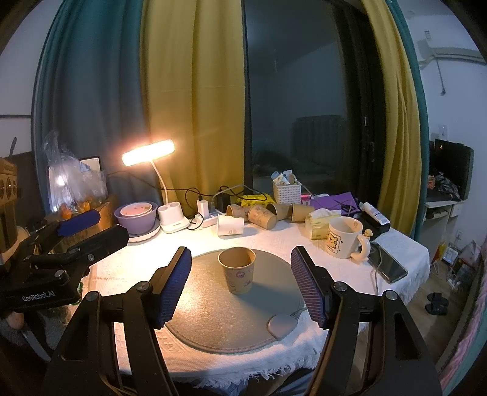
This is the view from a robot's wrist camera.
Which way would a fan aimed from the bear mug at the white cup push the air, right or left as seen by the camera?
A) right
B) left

B

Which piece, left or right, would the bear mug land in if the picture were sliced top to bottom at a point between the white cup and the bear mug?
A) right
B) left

A

